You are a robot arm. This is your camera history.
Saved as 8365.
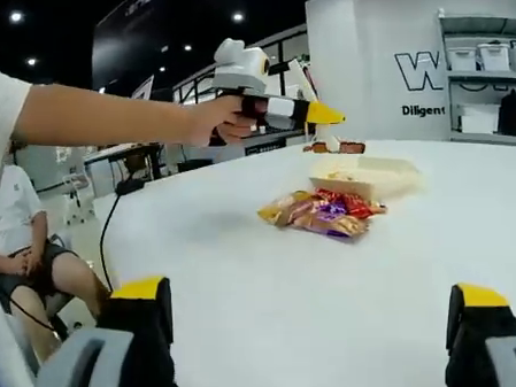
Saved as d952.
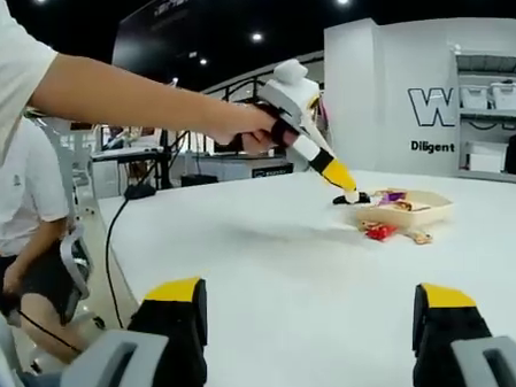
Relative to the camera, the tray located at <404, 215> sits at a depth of 29.7 cm.
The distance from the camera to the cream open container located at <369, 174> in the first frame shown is 45.0 cm.
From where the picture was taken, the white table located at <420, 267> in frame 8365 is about 16.8 cm away.
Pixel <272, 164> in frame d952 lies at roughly 245.0 cm from the camera.
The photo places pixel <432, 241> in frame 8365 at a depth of 19.7 cm.
